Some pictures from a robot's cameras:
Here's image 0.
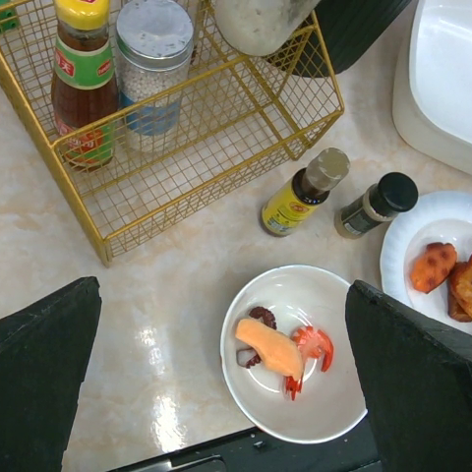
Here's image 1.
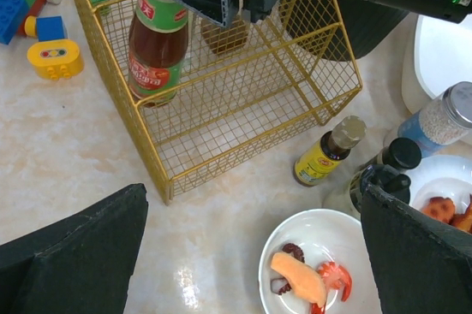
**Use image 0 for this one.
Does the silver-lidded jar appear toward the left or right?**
left

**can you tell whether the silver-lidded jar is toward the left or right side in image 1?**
right

